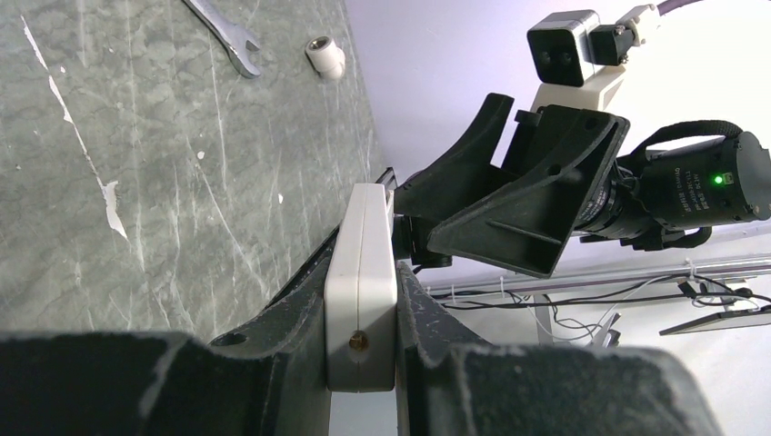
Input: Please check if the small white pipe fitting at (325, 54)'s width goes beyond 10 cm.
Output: No.
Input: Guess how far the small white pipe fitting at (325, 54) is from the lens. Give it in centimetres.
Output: 49.4
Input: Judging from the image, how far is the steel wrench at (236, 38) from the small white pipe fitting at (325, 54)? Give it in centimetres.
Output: 17.2
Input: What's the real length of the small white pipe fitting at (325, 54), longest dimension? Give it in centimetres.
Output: 5.9
